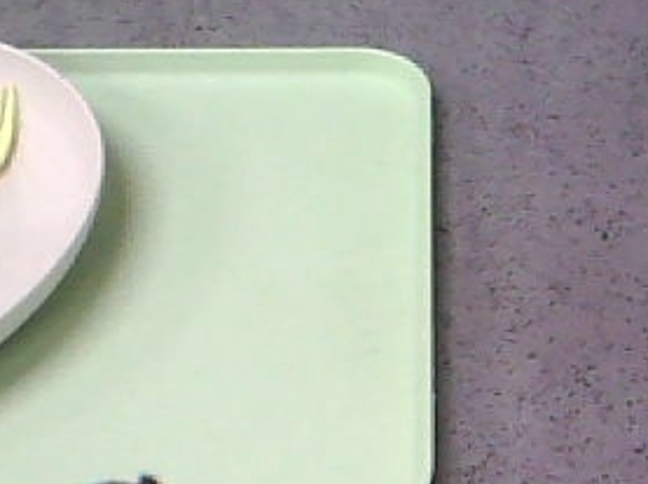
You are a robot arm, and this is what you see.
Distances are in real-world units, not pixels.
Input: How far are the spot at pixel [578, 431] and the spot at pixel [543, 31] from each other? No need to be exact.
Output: 24 centimeters
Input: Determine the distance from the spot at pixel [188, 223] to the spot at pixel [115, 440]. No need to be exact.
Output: 11 centimeters
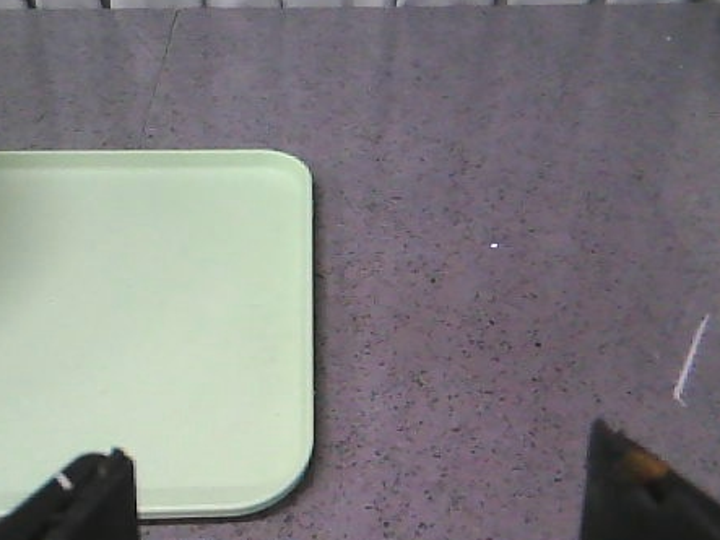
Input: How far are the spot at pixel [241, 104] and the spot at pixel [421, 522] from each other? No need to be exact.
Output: 36 centimeters
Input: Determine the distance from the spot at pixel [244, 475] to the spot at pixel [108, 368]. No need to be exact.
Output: 10 centimeters
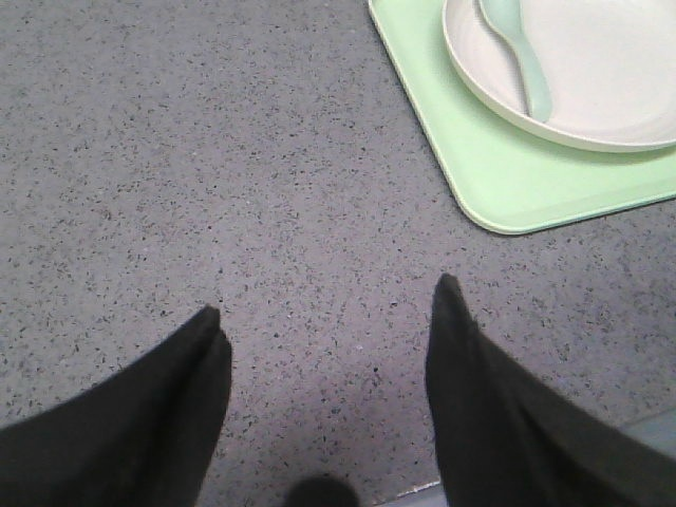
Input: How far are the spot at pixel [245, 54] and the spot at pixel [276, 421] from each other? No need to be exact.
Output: 28 centimeters
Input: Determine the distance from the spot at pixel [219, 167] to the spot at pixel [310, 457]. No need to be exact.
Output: 20 centimeters
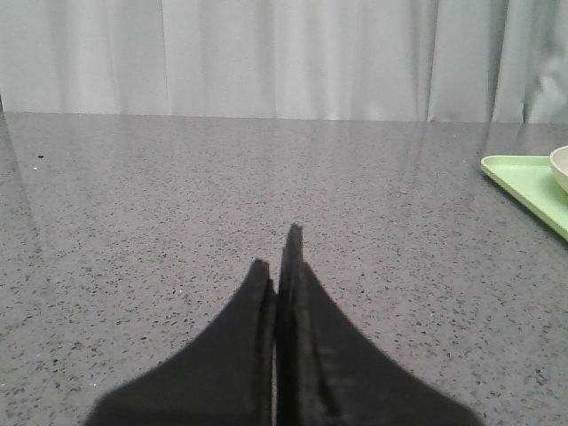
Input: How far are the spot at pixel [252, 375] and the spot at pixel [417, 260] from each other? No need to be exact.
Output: 27 centimeters
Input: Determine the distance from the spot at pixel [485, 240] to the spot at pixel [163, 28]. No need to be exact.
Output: 58 centimeters
